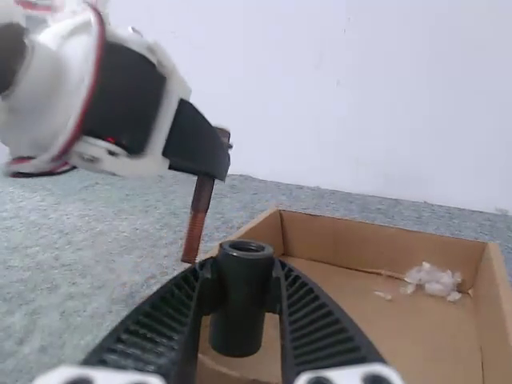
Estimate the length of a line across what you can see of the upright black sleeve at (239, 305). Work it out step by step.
Real size ≈ 3.7 cm
Edges: (233, 357), (247, 239)
Size in pixels = sqrt((247 - 233)^2 + (357 - 239)^2) = 119 px
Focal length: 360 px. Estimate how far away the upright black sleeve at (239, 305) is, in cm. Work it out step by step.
Depth = focal length * real size / size in pixels = 360 * 3.7 / 119 = 11.2 cm
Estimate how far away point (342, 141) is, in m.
0.404
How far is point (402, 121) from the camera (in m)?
0.371
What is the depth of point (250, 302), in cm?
11.2
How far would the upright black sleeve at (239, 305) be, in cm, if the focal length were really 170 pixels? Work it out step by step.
Depth = focal length * real size / size in pixels = 170 * 3.7 / 119 = 5.3 cm
